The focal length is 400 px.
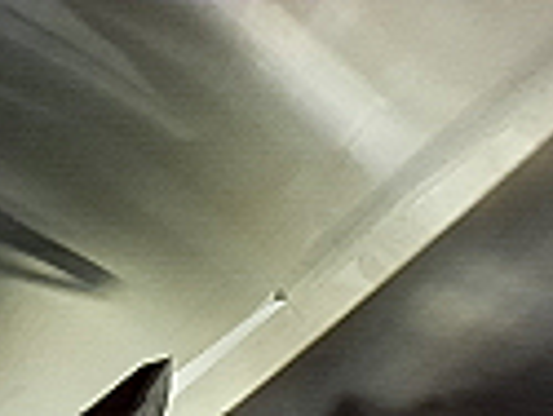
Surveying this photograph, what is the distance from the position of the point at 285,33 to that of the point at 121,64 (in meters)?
0.090

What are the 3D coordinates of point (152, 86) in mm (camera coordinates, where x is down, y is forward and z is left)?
(-59, 190, 60)

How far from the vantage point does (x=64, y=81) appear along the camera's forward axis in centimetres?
16.0

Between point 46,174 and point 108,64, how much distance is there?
66mm

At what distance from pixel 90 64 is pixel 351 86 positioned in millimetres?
186

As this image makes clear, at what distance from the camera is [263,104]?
9.59 inches

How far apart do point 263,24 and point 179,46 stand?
46mm

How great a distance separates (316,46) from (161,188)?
12.7 centimetres

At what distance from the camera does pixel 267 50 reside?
215 mm

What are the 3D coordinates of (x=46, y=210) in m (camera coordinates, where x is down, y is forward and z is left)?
(0.001, 0.204, 0.123)

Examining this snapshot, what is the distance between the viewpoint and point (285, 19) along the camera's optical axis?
0.209 metres

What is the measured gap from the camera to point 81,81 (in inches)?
6.50

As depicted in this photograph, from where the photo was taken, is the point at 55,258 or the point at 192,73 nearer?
the point at 192,73

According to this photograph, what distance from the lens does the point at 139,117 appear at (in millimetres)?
199

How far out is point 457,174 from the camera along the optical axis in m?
0.822

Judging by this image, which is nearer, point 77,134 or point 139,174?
point 77,134

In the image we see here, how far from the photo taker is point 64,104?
168 mm

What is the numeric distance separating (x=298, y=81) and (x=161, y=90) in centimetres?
9.1

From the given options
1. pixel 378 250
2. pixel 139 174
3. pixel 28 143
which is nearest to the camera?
pixel 28 143

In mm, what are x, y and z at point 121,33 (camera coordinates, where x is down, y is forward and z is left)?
(-73, 161, 64)

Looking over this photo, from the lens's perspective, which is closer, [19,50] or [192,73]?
[19,50]

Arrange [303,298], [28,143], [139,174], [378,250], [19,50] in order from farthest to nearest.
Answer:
1. [378,250]
2. [303,298]
3. [139,174]
4. [28,143]
5. [19,50]

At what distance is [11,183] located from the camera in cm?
17.8
